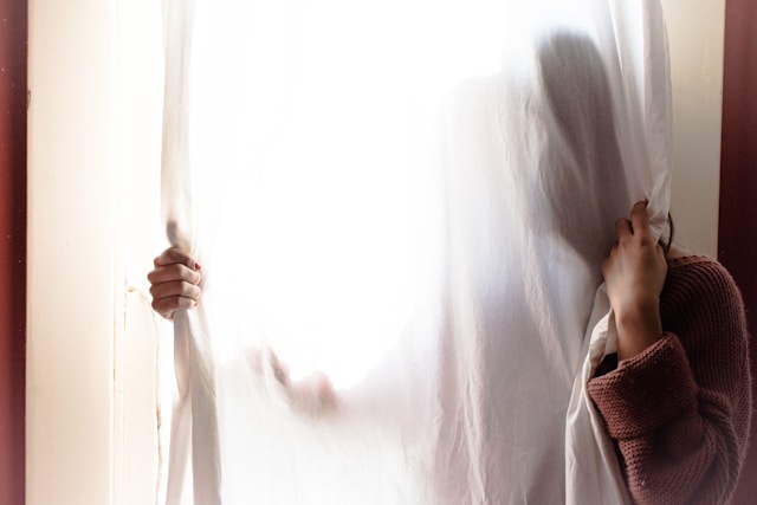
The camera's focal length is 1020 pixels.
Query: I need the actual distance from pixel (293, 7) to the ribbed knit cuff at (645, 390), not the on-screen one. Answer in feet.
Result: 2.1
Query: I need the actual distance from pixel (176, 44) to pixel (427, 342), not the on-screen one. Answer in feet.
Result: 1.6
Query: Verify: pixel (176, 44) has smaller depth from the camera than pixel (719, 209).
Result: Yes.
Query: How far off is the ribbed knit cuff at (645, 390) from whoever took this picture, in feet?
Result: 3.9
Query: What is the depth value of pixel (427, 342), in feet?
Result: 4.2
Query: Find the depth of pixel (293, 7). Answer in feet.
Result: 4.1
